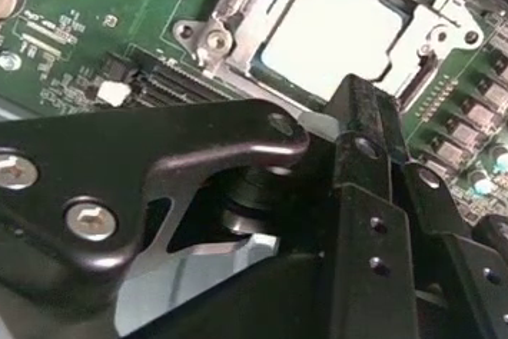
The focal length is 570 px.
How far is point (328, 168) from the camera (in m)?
0.116
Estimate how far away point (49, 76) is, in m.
0.224
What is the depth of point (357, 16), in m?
0.208
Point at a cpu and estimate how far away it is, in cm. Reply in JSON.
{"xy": [328, 27], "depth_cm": 21.0}
